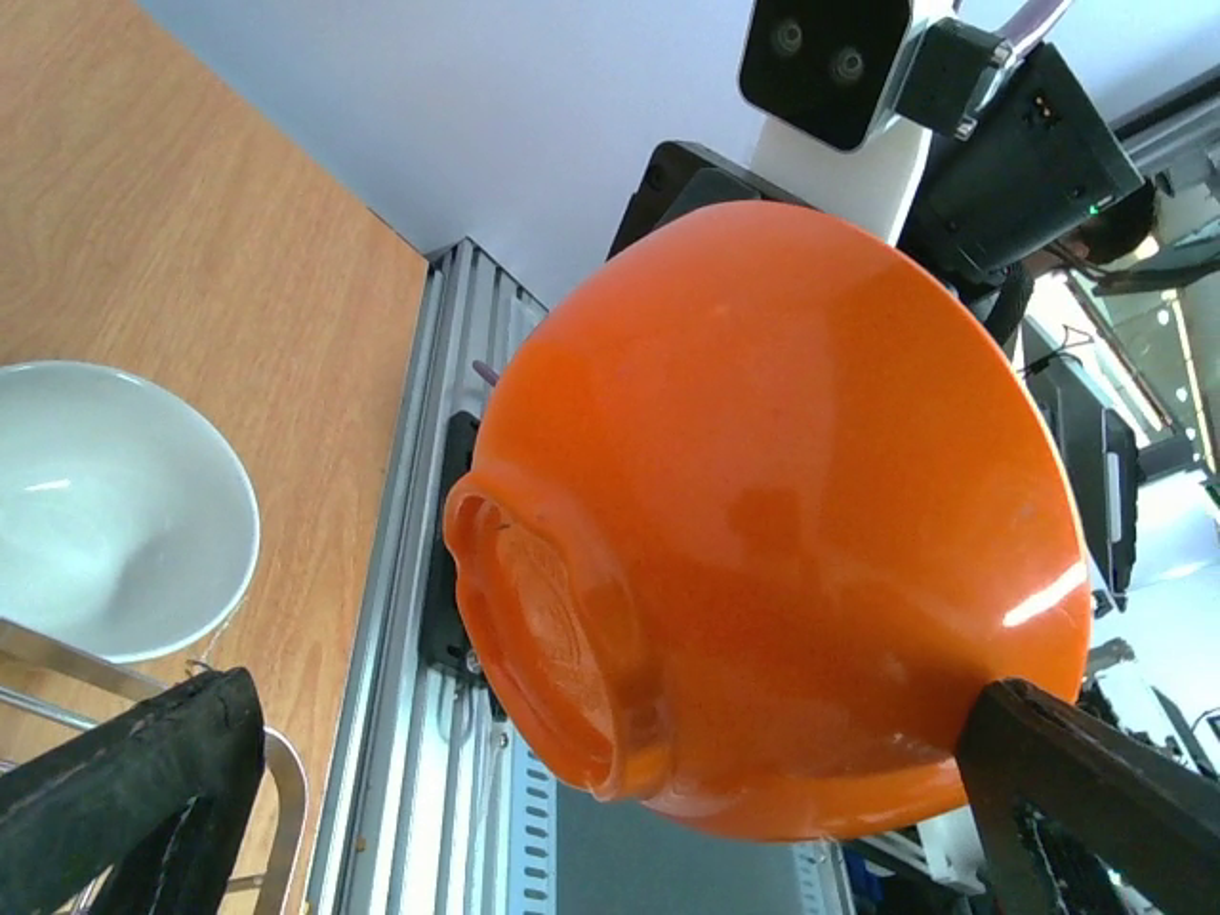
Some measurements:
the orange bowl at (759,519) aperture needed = 3.5 inches.
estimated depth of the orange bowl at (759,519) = 3.6 inches.
